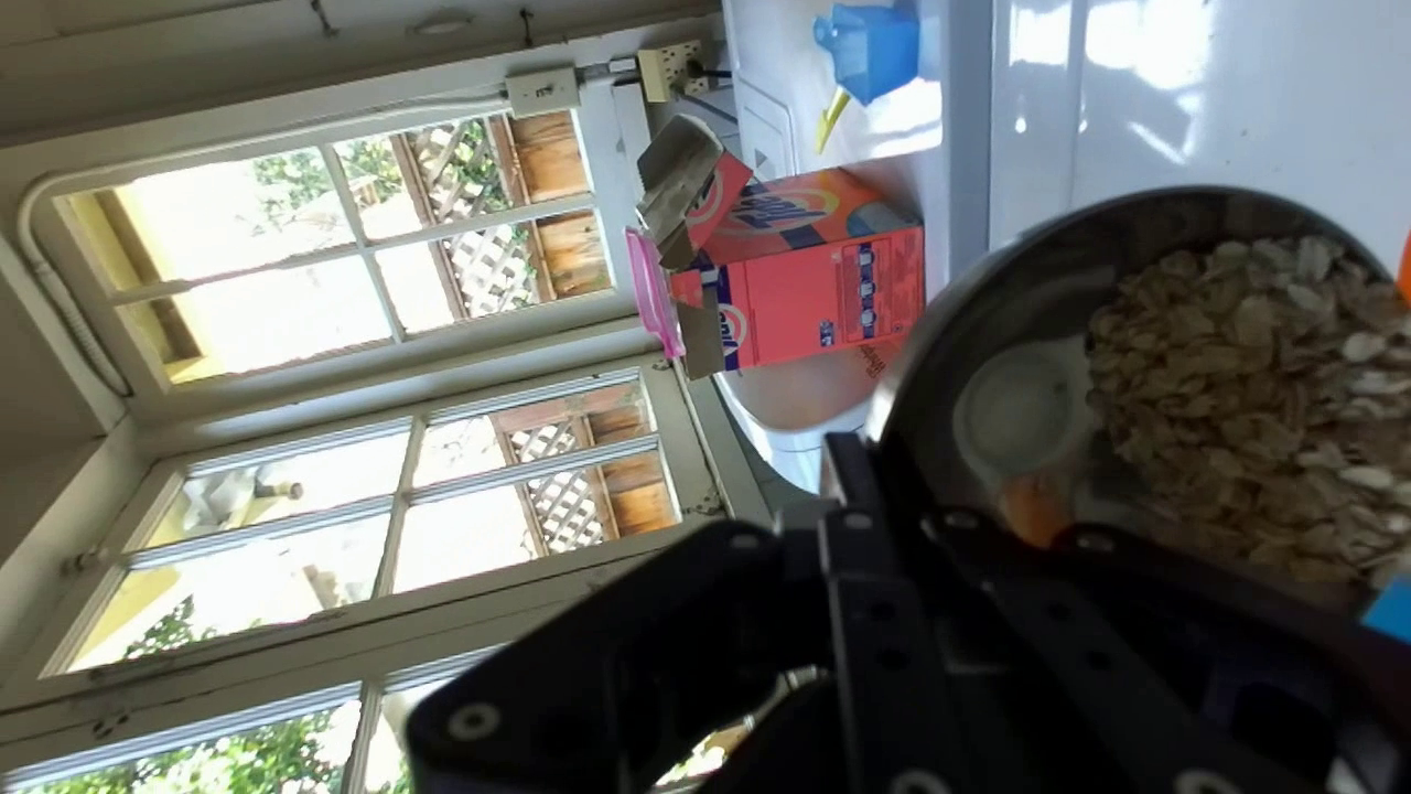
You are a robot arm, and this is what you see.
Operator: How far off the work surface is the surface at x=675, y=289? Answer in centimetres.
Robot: Roughly 21.6 cm.
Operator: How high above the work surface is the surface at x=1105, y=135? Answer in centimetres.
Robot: Roughly 0.0 cm.
